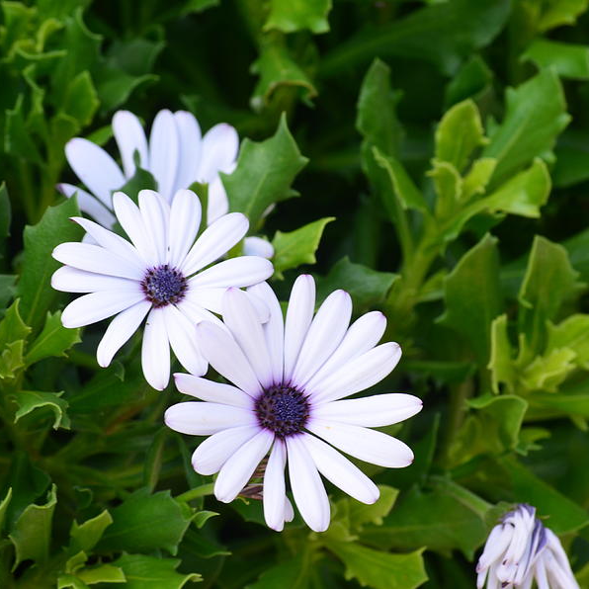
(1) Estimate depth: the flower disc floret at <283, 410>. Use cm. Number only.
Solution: 36.3
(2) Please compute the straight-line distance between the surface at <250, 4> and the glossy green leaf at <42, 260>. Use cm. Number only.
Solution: 15.1
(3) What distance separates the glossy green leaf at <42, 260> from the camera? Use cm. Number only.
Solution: 39.4
